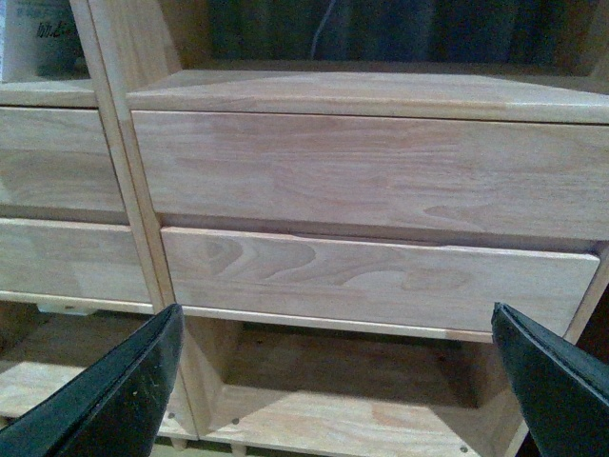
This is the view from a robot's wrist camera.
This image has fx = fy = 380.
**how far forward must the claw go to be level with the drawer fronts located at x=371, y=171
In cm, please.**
About 32 centimeters, forward only.

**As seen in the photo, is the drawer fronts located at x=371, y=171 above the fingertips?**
Yes.

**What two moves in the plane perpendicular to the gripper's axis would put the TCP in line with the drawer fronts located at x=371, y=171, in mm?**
The in-plane displacement from the gripper axis to the drawer fronts located at x=371, y=171 amounts to 65 millimeters right and 83 millimeters down.

